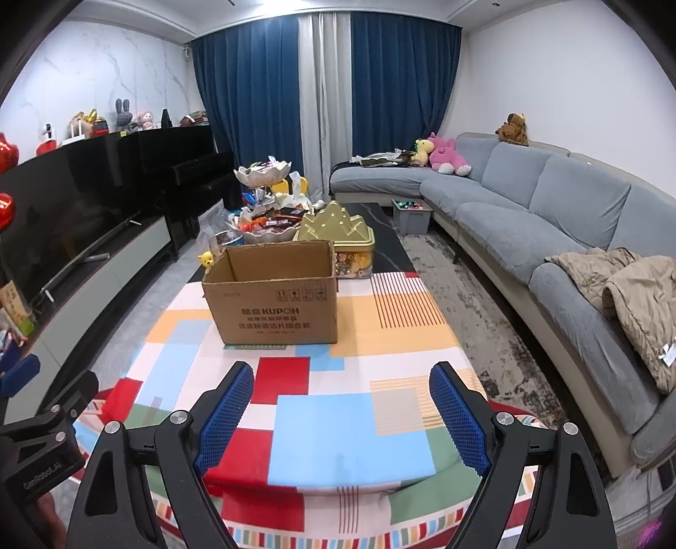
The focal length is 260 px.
Let me know the depth of the open brown cardboard box seen at 275,296.
Answer: 41.6 centimetres
Is the grey sofa seen at 548,220 or is the point at 204,373 the farther one from the camera?
Answer: the grey sofa seen at 548,220
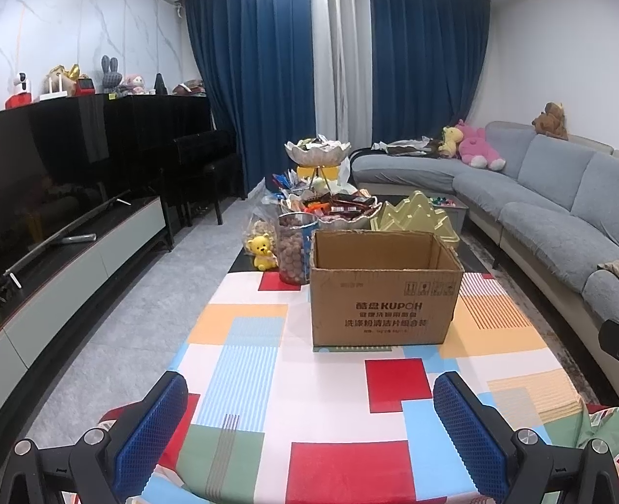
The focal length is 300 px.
Let me know the depth of the point at 567,281.
Answer: 79.5 centimetres
Is the small yellow bear toy seen at 262,251 or is the point at 221,193 the farther one from the camera?
Answer: the point at 221,193
